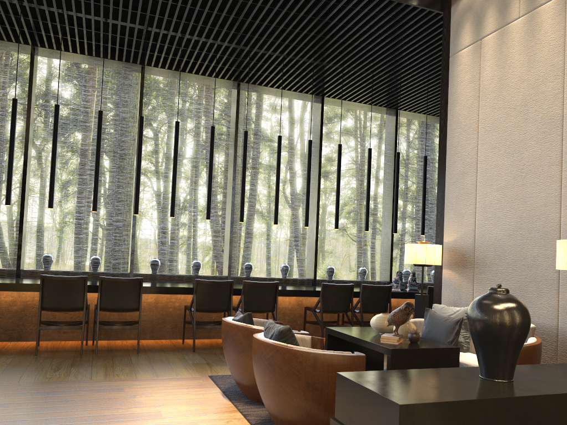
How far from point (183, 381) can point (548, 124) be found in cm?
379

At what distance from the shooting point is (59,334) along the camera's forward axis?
19.0 ft

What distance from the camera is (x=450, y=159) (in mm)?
5305

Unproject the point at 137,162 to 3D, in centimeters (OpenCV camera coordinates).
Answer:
(-186, -63, 630)

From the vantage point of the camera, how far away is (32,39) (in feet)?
23.2

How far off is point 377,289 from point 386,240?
8.57ft

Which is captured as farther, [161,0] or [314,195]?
[314,195]

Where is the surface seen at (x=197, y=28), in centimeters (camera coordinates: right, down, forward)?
(-108, -229, 630)

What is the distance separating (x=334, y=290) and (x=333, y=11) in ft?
10.9

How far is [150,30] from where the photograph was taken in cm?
695

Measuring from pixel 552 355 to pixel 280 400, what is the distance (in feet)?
7.96

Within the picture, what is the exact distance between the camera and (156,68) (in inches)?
302

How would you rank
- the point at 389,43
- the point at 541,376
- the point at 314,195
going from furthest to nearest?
the point at 314,195 → the point at 389,43 → the point at 541,376

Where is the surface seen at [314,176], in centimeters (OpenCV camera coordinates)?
(54, -62, 862)

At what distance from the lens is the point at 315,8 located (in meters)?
5.68

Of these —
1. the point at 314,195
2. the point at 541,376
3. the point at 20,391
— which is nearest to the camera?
the point at 541,376

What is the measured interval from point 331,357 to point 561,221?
241cm

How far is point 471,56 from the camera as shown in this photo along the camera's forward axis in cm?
514

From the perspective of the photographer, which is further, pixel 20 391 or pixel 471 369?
pixel 20 391

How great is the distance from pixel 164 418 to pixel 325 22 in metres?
5.21

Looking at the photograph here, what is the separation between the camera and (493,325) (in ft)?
7.96

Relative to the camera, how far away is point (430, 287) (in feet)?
22.1

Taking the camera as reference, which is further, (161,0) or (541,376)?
(161,0)
